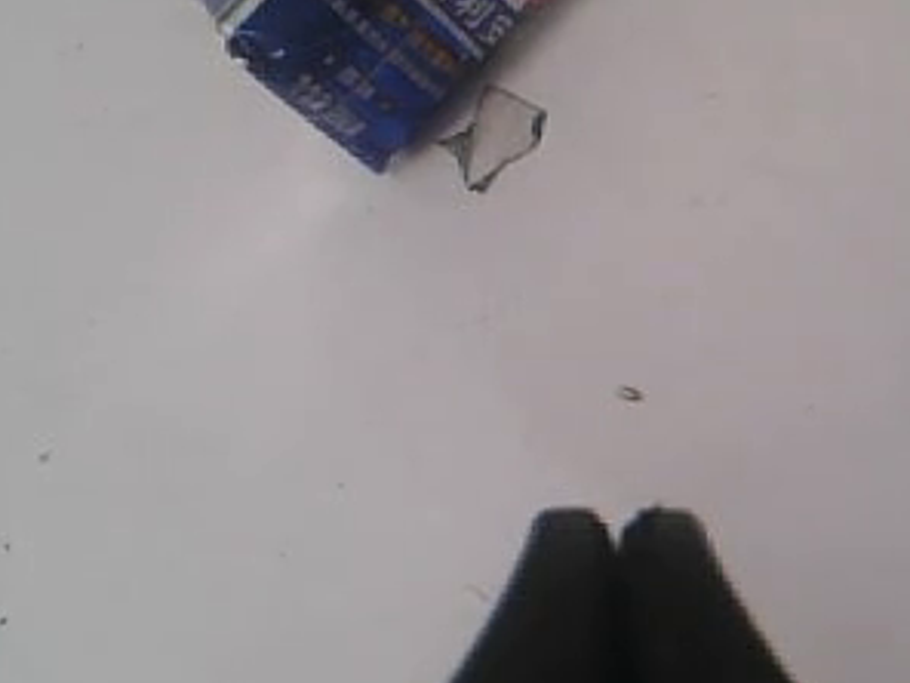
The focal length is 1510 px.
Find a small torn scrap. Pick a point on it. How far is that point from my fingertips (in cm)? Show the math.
Where the fingertips would meet: at (615, 621), depth ≈ 12.0 cm
Small torn scrap: at (508, 130), depth ≈ 28.7 cm
Ahead = object depth - fingertip depth = 28.7 - 12.0 = 16.7 cm
Right of the fingertips ≈ -1.8 cm
Down from the fingertips ≈ -4.8 cm
Total distance = √(ahead² + right² + down²) = √(16.7² + (-1.8)² + (-4.8)²) = 17.5 cm
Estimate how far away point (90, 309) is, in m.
0.326
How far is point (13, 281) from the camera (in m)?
0.345
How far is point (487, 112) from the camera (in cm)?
29.2
